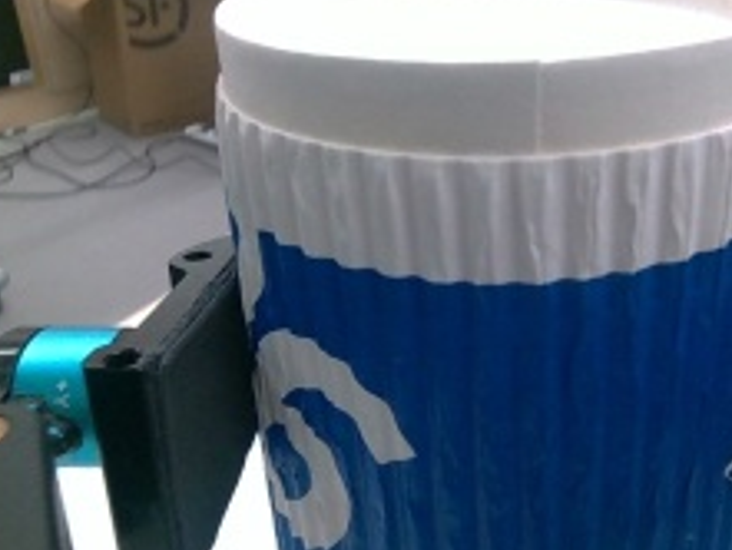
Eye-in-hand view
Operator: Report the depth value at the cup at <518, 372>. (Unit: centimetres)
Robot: 6.4
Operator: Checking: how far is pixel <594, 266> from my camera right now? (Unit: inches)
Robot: 2.4
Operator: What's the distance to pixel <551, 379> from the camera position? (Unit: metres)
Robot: 0.064
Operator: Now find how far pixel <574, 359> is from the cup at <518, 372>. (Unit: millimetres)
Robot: 5
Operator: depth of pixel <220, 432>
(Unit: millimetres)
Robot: 84
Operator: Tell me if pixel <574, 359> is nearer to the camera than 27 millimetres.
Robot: No
